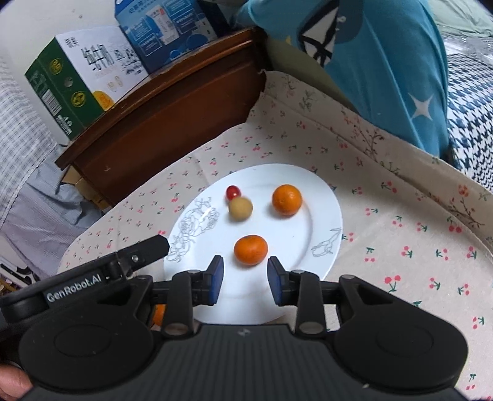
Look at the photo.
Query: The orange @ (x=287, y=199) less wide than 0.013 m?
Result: No.
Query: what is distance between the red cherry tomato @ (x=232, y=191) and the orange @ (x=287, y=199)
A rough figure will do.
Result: 0.08 m.
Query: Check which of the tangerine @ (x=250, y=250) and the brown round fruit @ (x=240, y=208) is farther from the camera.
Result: The brown round fruit.
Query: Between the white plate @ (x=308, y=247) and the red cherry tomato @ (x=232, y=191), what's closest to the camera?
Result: The white plate.
